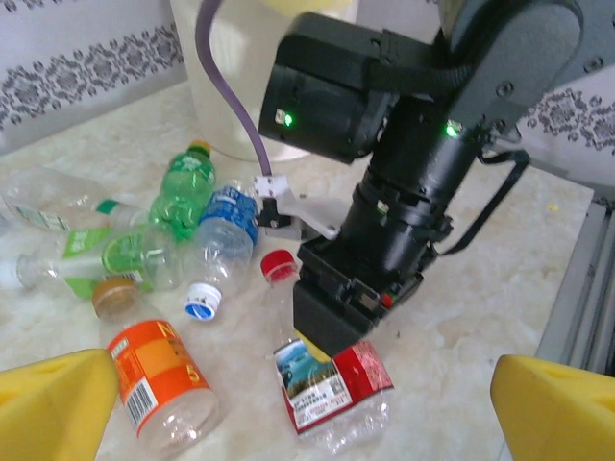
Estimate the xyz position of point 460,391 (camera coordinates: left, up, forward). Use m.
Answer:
(-0.140, -0.138, 0.329)

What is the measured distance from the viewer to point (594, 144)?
545 millimetres

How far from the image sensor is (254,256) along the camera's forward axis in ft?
1.405

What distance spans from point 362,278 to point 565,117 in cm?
51.7

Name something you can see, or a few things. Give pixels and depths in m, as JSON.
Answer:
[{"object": "red-labelled bottle", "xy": [338, 392], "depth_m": 0.283}]

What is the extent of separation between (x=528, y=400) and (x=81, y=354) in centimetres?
9.9

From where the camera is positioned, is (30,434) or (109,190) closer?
(30,434)

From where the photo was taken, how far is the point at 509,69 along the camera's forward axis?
0.154m

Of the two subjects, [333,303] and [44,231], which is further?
[44,231]

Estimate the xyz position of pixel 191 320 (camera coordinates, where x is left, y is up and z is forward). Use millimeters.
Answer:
(107, -85, 369)

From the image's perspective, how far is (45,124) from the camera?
0.572 m

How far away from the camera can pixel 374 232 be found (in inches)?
8.94

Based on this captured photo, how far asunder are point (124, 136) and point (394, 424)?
54.9 centimetres

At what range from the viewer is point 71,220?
40.1 cm

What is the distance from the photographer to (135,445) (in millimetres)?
291

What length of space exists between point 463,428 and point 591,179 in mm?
476

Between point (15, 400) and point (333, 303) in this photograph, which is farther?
point (333, 303)

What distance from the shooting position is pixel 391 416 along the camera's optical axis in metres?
0.313
